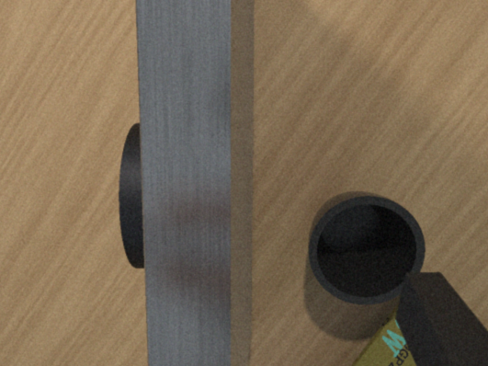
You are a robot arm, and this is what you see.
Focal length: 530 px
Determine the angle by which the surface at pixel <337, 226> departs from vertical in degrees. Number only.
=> 90
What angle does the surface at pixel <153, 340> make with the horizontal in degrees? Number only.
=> 2
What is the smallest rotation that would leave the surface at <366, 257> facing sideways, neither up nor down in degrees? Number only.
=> 12
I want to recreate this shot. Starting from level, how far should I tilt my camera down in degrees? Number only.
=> 81
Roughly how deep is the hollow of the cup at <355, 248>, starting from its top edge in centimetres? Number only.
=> 4.8
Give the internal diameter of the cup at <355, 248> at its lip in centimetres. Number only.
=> 4.2
